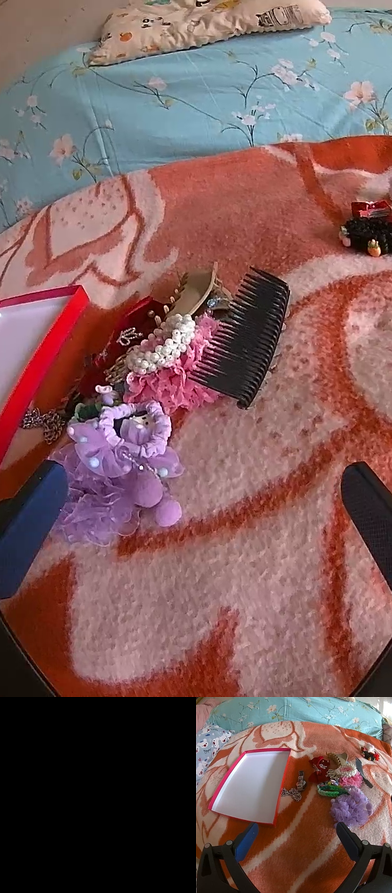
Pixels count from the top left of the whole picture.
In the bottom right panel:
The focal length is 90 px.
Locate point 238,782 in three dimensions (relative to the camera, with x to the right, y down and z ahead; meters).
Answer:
(-0.184, -0.043, 0.265)

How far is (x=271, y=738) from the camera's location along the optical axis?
1.368 feet

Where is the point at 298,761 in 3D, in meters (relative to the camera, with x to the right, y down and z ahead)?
(0.017, -0.125, 0.335)

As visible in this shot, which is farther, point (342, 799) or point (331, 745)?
point (331, 745)

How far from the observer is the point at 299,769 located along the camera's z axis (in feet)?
1.011

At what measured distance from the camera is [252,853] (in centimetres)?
14.5

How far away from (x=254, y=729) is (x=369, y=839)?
2.354 ft

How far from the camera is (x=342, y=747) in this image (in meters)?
0.342

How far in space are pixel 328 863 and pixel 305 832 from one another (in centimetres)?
7.9

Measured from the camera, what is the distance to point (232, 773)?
281 mm

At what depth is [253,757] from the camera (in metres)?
0.338

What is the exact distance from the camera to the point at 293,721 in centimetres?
44.4

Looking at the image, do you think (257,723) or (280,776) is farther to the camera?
(257,723)

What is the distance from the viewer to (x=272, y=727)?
435 millimetres

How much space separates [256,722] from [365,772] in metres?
0.658

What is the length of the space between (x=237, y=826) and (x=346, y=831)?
0.722ft

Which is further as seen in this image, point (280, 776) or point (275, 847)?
point (280, 776)

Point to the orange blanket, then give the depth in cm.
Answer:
[301, 847], 15.6 cm
